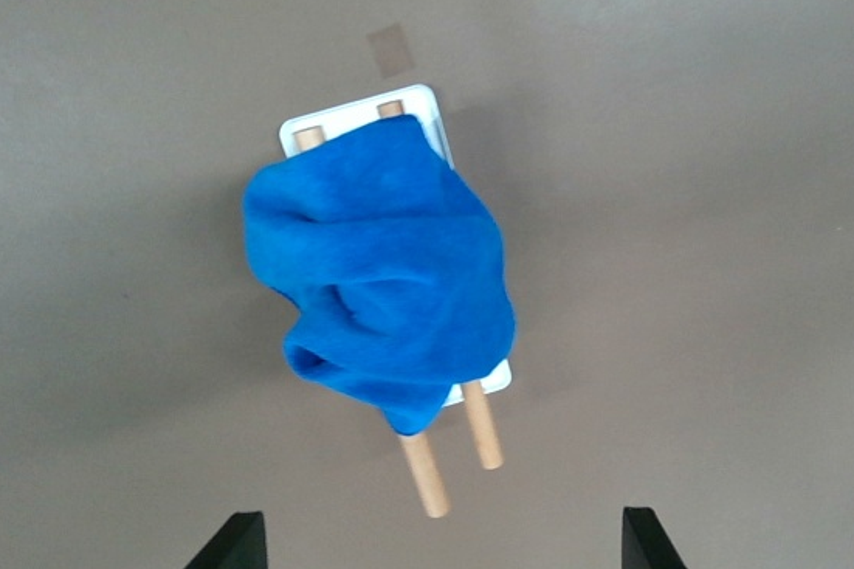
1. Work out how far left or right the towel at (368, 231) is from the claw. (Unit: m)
Close to 0.046 m to the left.
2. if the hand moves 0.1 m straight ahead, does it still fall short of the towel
yes
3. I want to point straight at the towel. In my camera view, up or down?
Up, in the image.
